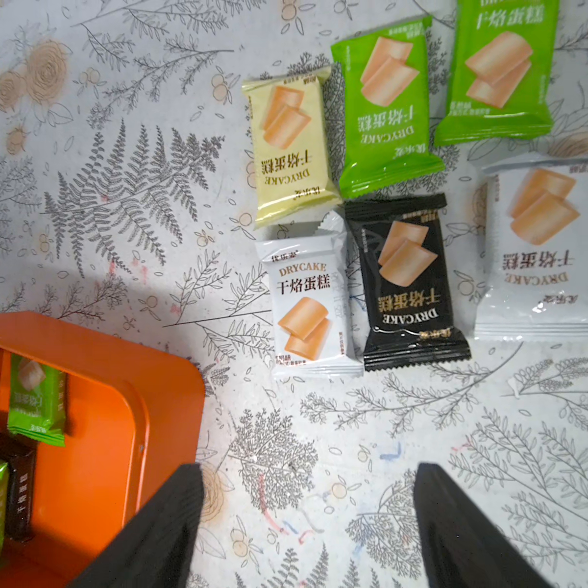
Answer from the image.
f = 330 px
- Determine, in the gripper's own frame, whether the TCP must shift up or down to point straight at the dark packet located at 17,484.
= down
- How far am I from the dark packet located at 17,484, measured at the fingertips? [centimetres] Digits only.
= 27.5
